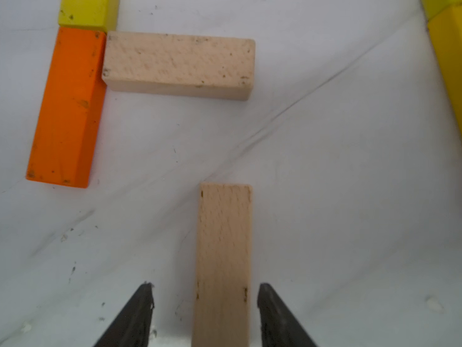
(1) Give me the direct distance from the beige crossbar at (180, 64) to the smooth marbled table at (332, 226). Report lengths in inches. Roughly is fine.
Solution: My estimate is 5 in.
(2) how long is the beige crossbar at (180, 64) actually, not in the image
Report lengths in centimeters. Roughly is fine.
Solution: 9 cm, roughly.
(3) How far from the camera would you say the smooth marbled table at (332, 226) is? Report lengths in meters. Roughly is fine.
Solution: Looks like 0.12 m.
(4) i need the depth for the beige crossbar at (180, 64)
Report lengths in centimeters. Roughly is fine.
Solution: The camera is 12 cm from the beige crossbar at (180, 64).
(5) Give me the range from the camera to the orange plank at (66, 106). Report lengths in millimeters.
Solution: 116 mm from the camera.
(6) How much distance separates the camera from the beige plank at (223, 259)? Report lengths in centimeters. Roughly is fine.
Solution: It's 10 cm away.
